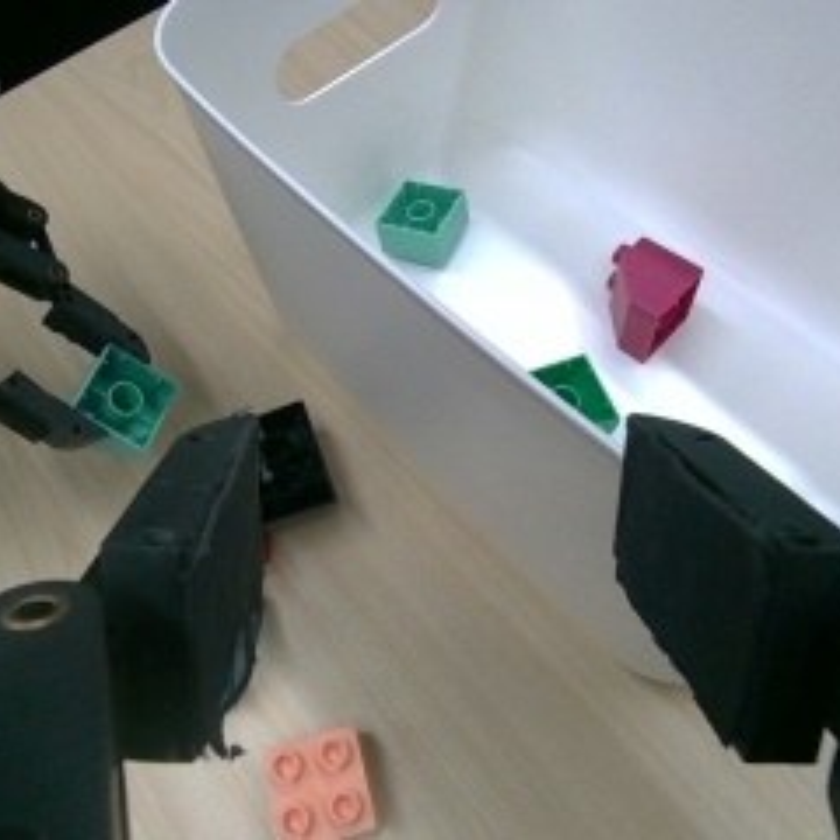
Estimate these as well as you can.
[request] In comparison with the crimson brick at pixel (656, 299), is the teal brick at pixel (124, 400) positioned left or right in the photo?
A: right B: left
[reply] B
[request] Is the teal brick at pixel (124, 400) slimmer than 20 millimeters?
A: Yes B: No
[reply] B
